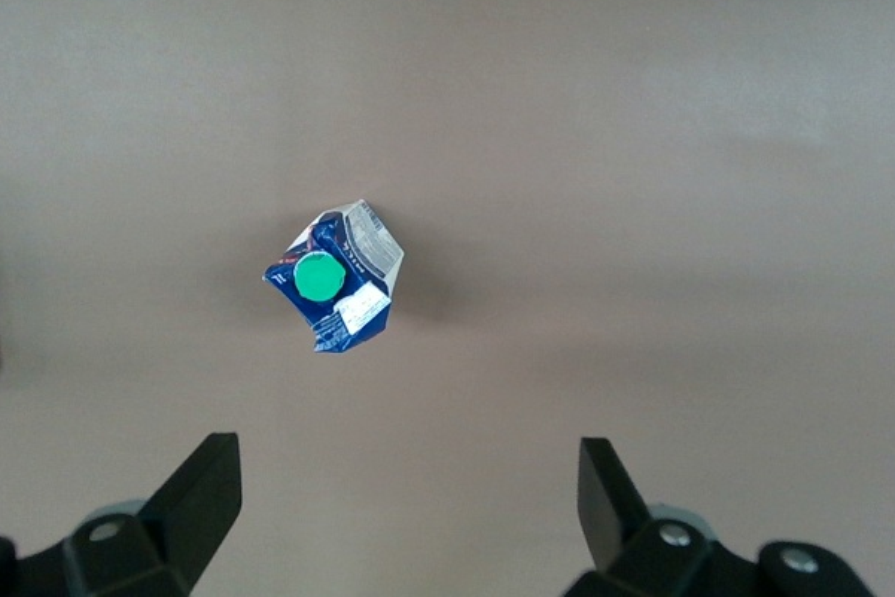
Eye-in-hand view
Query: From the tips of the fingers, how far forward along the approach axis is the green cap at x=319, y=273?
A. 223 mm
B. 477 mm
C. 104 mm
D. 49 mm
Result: A
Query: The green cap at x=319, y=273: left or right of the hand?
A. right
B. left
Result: B
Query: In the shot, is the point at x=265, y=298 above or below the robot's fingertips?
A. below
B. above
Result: B
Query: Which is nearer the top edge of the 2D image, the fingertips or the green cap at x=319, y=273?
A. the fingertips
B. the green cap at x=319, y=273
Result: B
